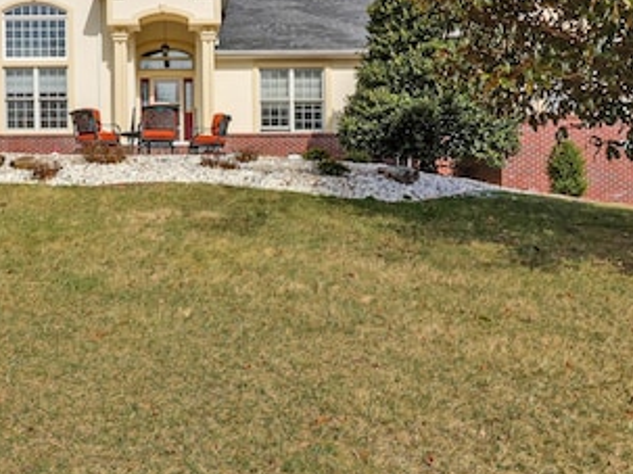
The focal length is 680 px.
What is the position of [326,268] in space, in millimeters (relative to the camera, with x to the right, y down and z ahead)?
(104, 443, 10034)

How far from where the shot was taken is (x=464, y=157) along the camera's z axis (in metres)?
19.3

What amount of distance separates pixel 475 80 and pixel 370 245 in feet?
10.6

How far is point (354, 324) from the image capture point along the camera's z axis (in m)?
8.18

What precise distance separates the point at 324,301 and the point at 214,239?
3.03 m

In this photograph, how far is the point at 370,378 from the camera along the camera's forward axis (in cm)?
687

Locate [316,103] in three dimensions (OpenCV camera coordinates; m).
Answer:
(-0.08, -4.34, 22.24)

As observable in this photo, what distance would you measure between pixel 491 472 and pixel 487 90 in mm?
6675

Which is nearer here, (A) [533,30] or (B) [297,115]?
(A) [533,30]

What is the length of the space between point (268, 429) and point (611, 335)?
4.29m

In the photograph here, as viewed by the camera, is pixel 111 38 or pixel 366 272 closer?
pixel 366 272

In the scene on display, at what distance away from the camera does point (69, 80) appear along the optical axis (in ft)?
68.1

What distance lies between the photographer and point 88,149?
16.1 m

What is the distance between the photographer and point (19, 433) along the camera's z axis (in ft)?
17.9

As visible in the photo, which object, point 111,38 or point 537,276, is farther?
point 111,38

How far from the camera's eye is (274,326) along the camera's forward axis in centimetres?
802

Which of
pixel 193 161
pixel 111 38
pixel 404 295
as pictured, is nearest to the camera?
pixel 404 295

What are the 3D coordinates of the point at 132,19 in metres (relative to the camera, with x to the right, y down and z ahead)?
(-5.64, -6.70, 20.06)

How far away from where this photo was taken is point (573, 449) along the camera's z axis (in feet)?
19.5

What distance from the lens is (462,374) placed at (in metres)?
7.09

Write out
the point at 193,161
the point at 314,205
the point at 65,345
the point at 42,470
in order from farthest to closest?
1. the point at 193,161
2. the point at 314,205
3. the point at 65,345
4. the point at 42,470

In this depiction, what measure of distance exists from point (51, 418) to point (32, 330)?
2.16 meters

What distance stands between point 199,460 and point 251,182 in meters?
9.98
